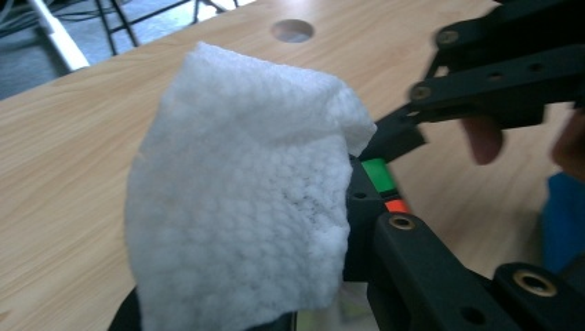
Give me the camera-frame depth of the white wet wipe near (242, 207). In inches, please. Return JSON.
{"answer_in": 2.4}
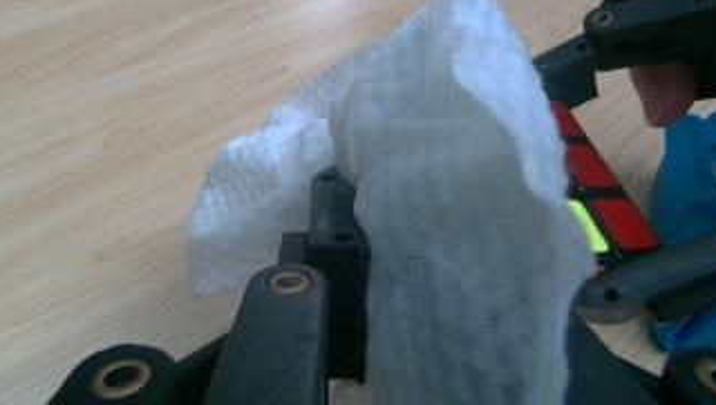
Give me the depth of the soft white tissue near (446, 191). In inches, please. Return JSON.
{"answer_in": 2.6}
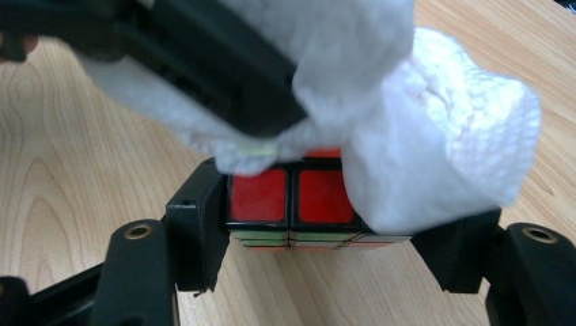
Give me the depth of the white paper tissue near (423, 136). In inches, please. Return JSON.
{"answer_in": 2.3}
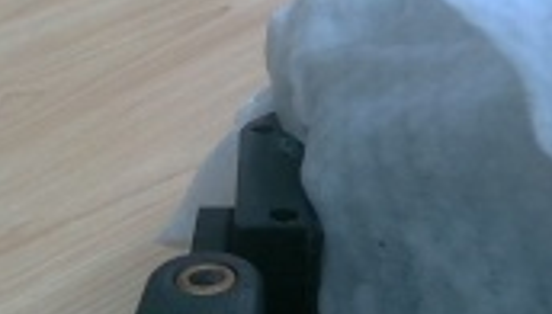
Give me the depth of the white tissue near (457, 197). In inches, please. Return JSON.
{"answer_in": 2.6}
